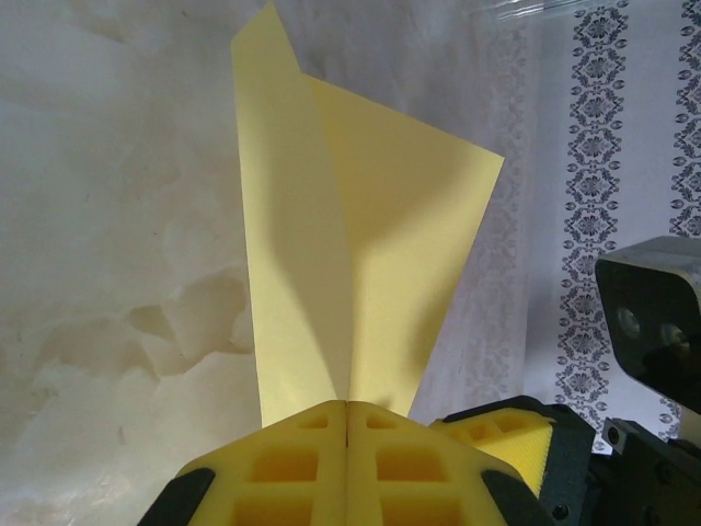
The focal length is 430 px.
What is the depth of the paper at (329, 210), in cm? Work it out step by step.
Real span ~ 7.3 cm
Edge pixels: (245, 216), (487, 199)
Span in the image = sqrt((487 - 245)**2 + (216 - 199)**2) = 243 px
Distance = focal length * real span / span in the image = 430 * 7.3 / 243 = 12.9 cm
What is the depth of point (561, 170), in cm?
66.9
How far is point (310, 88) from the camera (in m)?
0.116
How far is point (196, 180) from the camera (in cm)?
12.2
